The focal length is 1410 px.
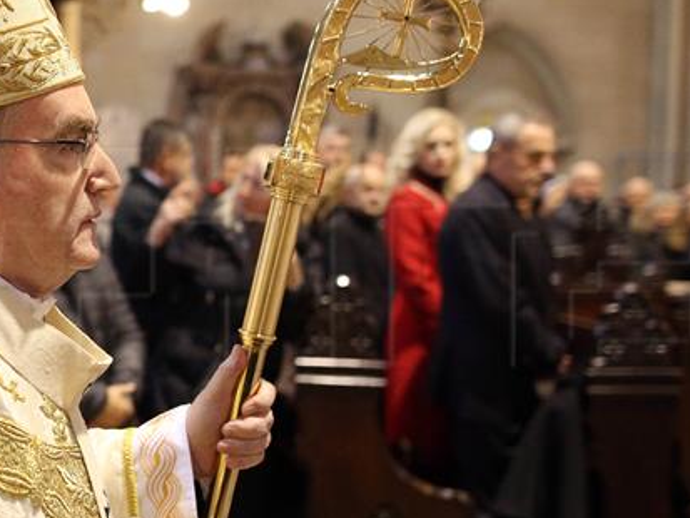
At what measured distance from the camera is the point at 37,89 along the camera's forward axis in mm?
1828

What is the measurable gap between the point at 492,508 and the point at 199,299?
1.15 m

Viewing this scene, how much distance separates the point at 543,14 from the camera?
16.8 meters

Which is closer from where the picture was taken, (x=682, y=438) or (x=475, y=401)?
(x=475, y=401)

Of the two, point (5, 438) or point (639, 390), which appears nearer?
point (5, 438)

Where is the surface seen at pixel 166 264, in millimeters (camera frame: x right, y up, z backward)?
(-577, -19, -4513)

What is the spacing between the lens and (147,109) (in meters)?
16.2

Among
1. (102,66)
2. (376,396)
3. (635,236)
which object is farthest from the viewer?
(102,66)

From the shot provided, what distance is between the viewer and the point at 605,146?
663 inches

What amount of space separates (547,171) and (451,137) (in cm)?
42

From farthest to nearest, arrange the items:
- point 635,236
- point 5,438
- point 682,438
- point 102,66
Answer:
point 102,66 → point 635,236 → point 682,438 → point 5,438

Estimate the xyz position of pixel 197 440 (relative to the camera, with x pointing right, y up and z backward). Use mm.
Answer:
(-226, -279, -2150)

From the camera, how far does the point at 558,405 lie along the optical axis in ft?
14.8

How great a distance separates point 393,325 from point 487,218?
1.79 feet

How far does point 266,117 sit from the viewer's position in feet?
53.3

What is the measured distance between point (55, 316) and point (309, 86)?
50 cm

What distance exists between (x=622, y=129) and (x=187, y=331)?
1303 centimetres

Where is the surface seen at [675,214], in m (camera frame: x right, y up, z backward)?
(2.29, 0.31, -10.05)

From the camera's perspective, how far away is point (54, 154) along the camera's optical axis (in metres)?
1.82

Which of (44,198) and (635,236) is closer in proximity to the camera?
(44,198)

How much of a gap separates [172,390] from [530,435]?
3.74 ft

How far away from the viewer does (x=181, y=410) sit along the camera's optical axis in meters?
2.20

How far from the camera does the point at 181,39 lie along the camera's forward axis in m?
16.3
